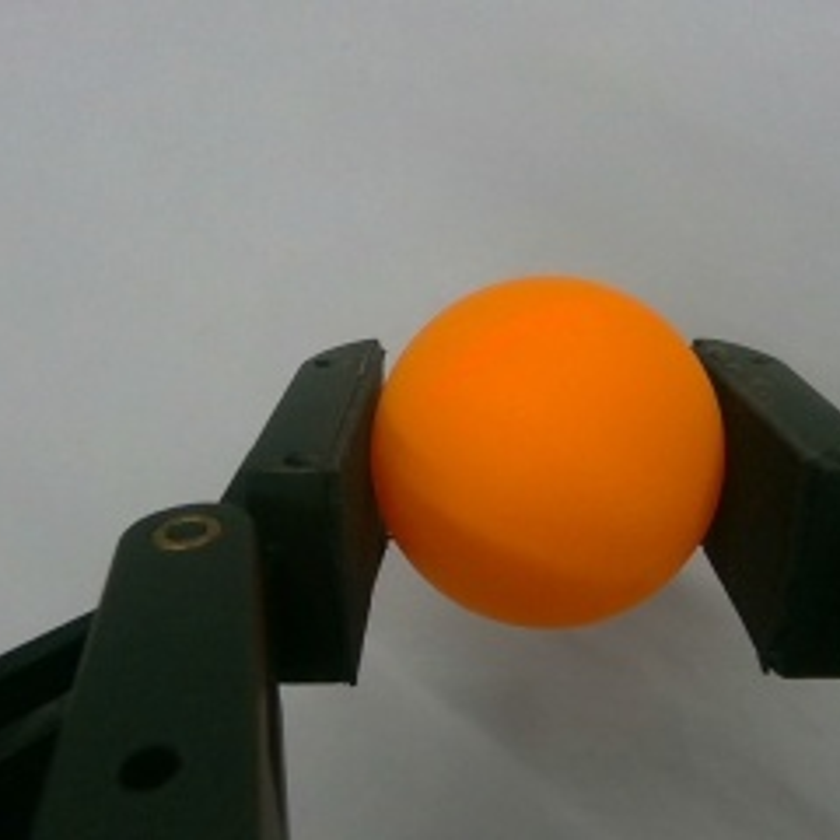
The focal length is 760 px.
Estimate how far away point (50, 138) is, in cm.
18.5
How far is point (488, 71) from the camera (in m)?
0.176
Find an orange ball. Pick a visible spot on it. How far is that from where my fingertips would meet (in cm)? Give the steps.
Where the fingertips would meet: pixel (541, 463), depth ≈ 11.2 cm
Orange ball: pixel (547, 446), depth ≈ 7.6 cm
Forward = object depth − fingertip depth = 7.6 − 11.2 = -3.6 cm
Right of the fingertips ≈ -0.2 cm
Down from the fingertips ≈ -0.4 cm
Total distance = √(forward² + right² + down²) = √((-3.6)² + (-0.2)² + (-0.4)²) = 3.6 cm
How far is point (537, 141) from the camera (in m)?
0.167
